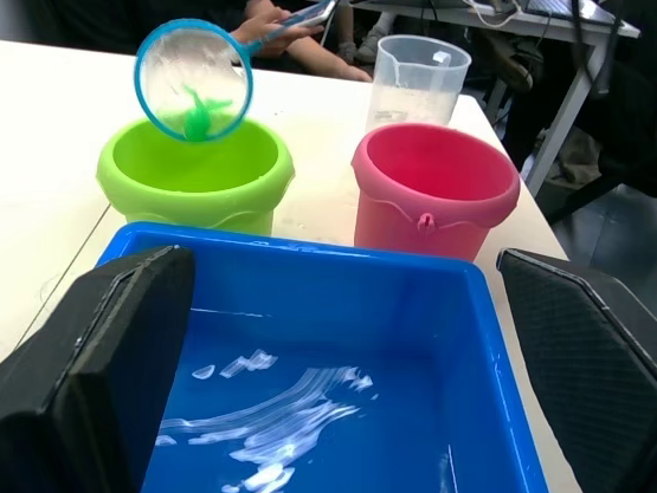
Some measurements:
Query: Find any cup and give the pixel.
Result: <420, 78>
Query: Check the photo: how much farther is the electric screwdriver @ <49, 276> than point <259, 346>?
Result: This photo doesn't show any electric screwdriver.
